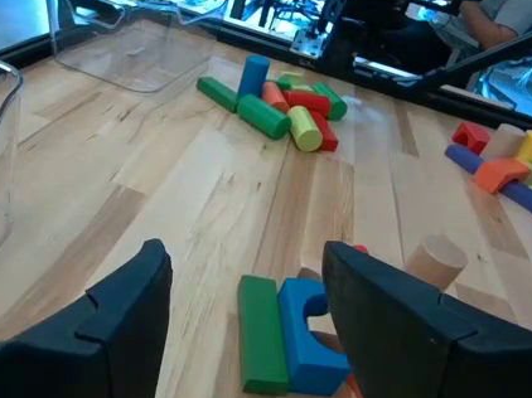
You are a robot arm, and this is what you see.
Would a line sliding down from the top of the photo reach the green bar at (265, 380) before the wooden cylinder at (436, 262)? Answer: no
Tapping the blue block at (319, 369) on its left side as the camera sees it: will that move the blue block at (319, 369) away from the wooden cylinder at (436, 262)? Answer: no
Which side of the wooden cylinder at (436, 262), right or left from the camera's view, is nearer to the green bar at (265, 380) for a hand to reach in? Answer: left
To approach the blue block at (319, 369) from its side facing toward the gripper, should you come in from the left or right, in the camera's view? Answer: left
